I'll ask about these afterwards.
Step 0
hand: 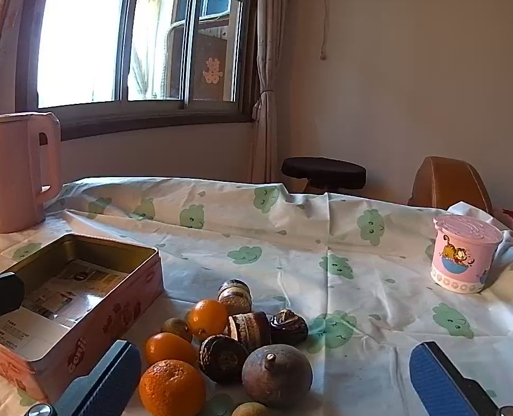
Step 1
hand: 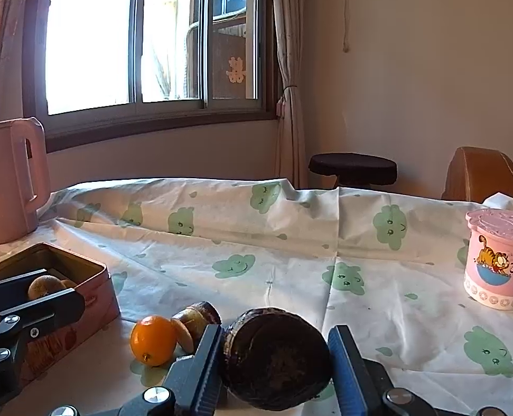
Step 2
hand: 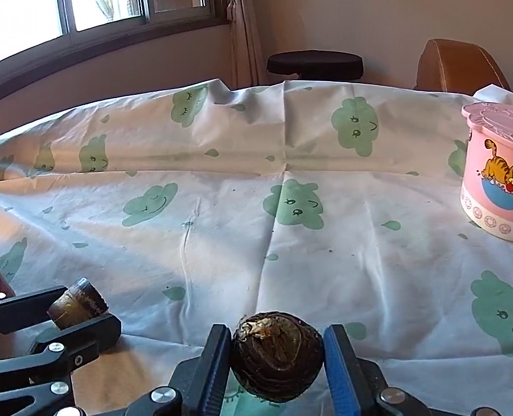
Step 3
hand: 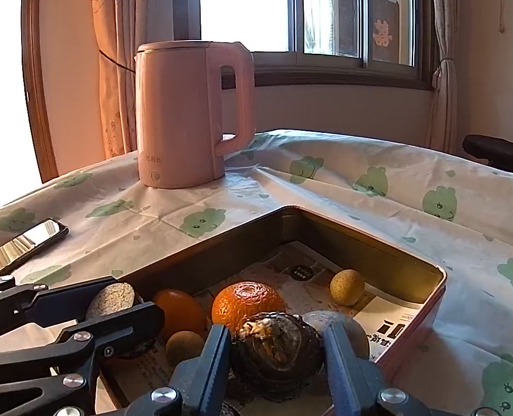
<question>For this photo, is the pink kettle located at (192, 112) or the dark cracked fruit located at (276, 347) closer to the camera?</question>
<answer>dark cracked fruit</answer>
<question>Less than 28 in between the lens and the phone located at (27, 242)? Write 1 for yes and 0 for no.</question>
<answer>1</answer>
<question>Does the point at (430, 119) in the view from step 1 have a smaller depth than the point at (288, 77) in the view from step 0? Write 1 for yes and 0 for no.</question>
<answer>1</answer>
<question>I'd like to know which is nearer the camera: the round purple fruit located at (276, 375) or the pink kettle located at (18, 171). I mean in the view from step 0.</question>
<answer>round purple fruit</answer>
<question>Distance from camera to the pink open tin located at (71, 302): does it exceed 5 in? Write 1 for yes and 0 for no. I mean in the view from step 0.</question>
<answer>1</answer>
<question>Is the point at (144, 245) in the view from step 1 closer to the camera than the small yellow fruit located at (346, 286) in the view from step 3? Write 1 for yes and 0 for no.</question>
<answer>0</answer>
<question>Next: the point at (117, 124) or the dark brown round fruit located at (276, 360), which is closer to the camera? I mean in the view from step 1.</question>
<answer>dark brown round fruit located at (276, 360)</answer>
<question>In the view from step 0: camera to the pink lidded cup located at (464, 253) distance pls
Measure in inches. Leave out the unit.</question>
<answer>13.4</answer>
